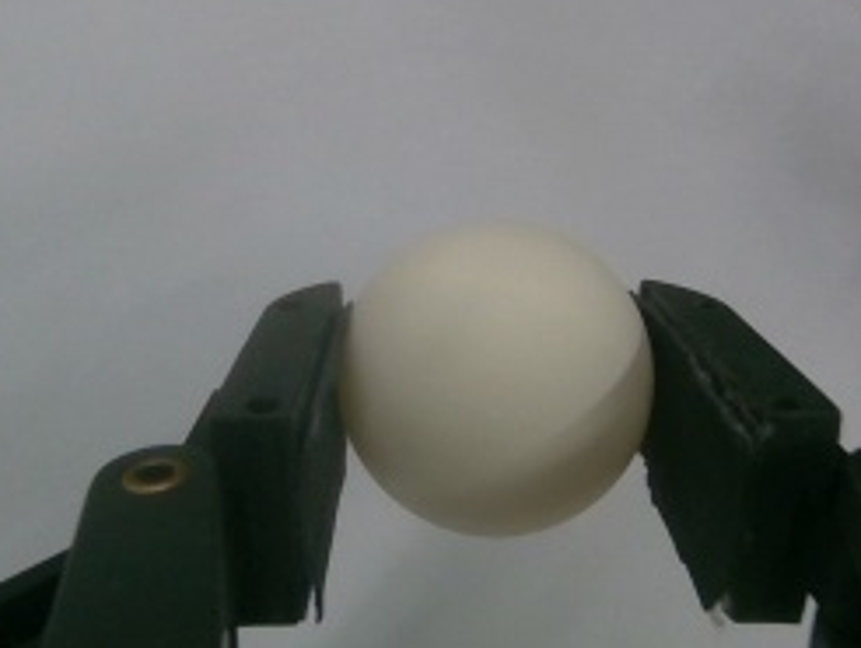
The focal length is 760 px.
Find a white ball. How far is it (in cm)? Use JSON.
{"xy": [495, 387], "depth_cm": 7.2}
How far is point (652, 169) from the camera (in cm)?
29.3
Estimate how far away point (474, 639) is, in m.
0.18
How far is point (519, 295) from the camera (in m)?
0.07
